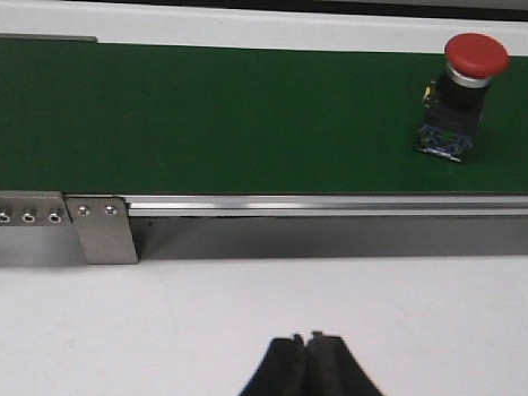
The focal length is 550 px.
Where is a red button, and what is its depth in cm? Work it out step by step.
Pixel: (476, 56)
Endpoints: (446, 48), (507, 63)
Apparent size = √((507 - 446)² + (63 - 48)²) = 63 px
True size ≈ 3.8 cm
Depth = focal length · true size / apparent size = 550 · 3.8 / 63 = 33.2 cm
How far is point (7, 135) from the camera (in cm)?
35.2
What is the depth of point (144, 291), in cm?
37.4
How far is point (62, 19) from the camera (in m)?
0.543
